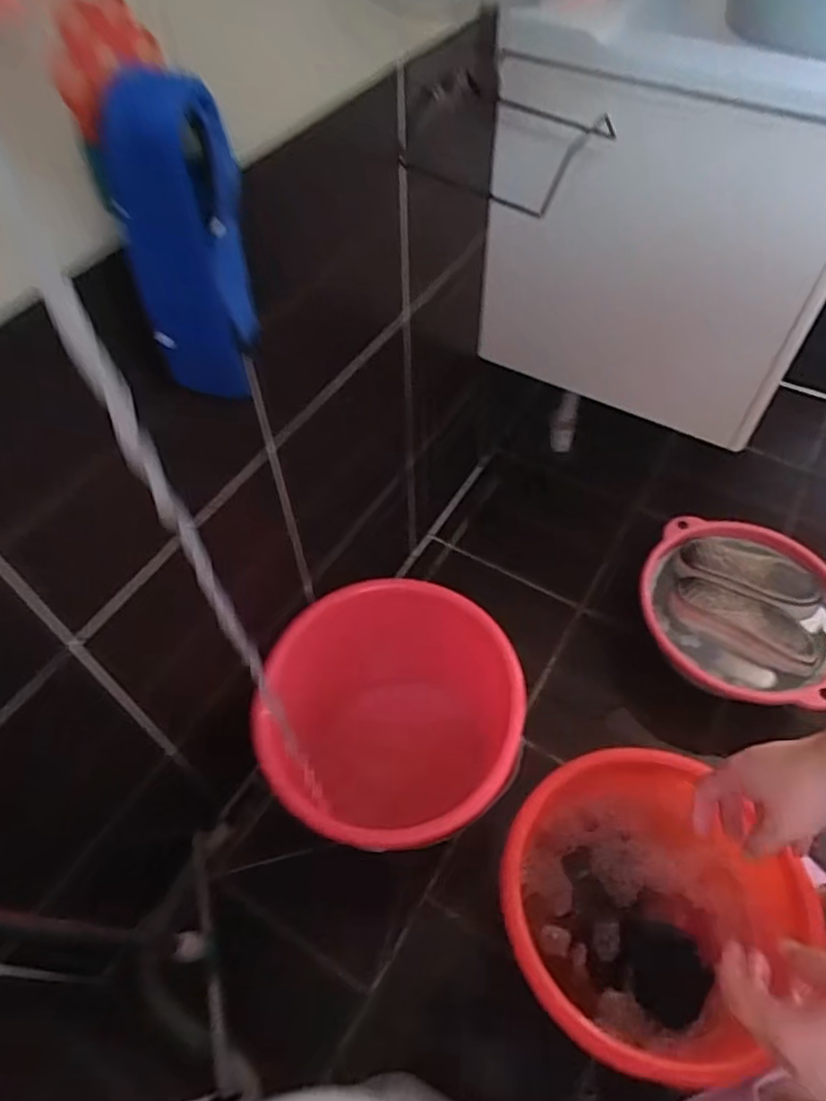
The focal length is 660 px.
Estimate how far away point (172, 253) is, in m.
0.49
